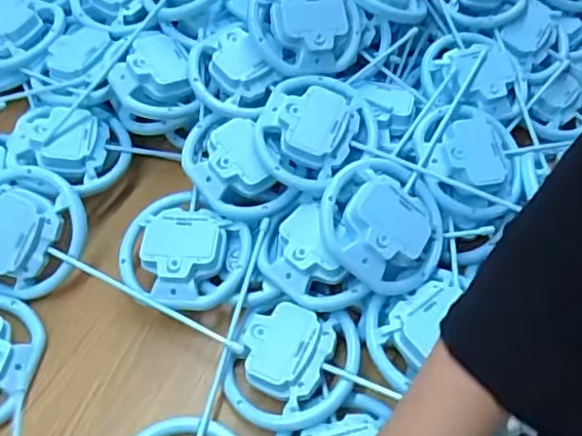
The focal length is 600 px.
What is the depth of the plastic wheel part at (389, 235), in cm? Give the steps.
Edges: (378, 157), (378, 294)
True size ≈ 10.6 cm
Size in pixels = 294 - 157 = 137 px
Depth = focal length × true size / size in pixels = 600 × 10.6 / 137 = 46.4 cm
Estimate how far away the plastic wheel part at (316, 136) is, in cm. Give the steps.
Edges: (265, 168), (355, 92)
True size ≈ 9.8 cm
Size in pixels = √((355 - 265)² + (168 - 92)²) = 118 px
Depth = focal length × true size / size in pixels = 600 × 9.8 / 118 = 49.8 cm
